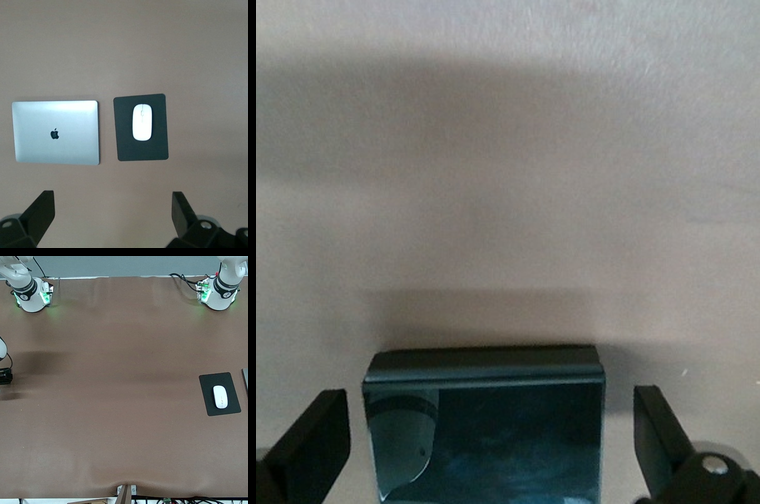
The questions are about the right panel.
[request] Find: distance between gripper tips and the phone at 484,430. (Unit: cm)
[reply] About 2.4 cm.
